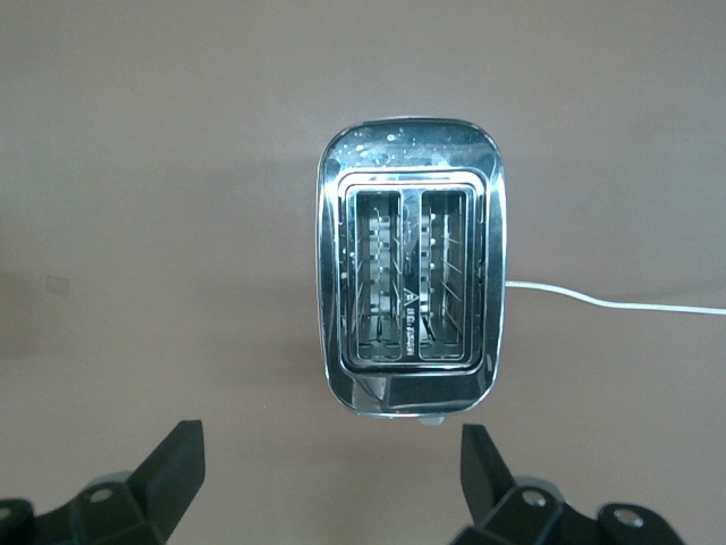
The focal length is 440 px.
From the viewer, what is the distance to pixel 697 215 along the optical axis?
1.740 ft

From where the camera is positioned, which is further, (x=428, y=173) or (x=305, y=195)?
(x=305, y=195)

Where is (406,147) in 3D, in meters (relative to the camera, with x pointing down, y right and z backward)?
(-0.100, 0.032, -0.347)

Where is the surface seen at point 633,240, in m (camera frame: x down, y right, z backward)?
(-0.042, 0.329, -0.536)

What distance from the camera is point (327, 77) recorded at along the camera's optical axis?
51.8cm

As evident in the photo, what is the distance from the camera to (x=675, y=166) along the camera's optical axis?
1.717 feet

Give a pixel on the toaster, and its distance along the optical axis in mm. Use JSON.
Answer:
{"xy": [406, 299], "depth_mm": 364}

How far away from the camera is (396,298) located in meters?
0.376

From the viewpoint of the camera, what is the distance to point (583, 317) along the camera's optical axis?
549 mm

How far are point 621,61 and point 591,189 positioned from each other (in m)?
0.149

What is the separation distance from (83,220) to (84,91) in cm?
15.6

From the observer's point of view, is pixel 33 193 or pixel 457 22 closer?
pixel 457 22

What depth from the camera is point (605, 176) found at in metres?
0.526

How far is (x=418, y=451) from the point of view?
576 mm

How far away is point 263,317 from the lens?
0.556 meters

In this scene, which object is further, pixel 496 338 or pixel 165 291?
pixel 165 291

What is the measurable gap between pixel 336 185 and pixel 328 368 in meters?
0.154

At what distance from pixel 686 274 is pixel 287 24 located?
57.2cm
